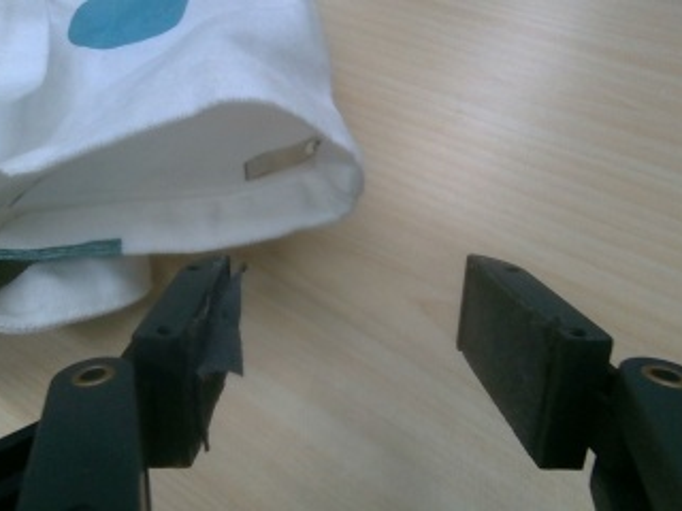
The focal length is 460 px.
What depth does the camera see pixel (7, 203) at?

13.9 centimeters

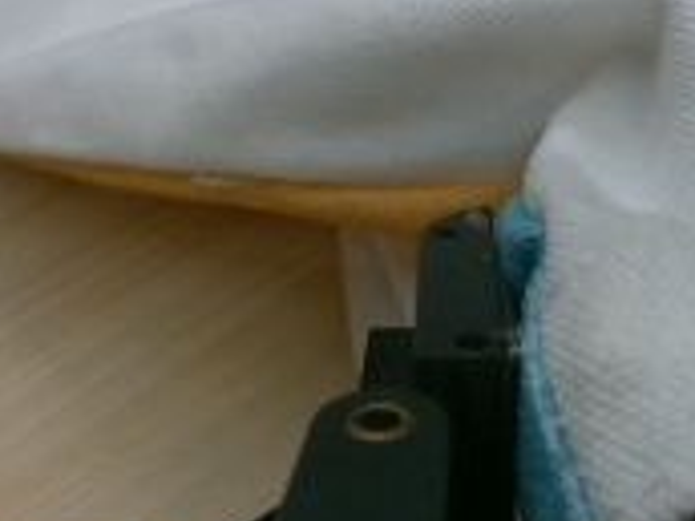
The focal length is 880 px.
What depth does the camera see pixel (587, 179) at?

8.9 centimeters

